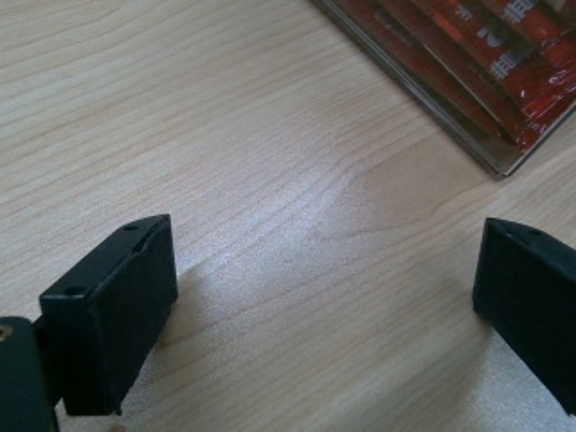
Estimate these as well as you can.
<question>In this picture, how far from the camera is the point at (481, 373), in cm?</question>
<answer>around 10.9 cm</answer>
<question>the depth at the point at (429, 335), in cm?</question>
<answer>around 11.3 cm</answer>
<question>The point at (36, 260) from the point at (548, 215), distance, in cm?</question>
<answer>around 16.6 cm</answer>
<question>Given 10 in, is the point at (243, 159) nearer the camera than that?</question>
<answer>yes</answer>
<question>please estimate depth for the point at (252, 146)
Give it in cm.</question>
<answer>around 14.1 cm</answer>
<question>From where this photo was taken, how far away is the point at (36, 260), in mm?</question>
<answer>around 119 mm</answer>
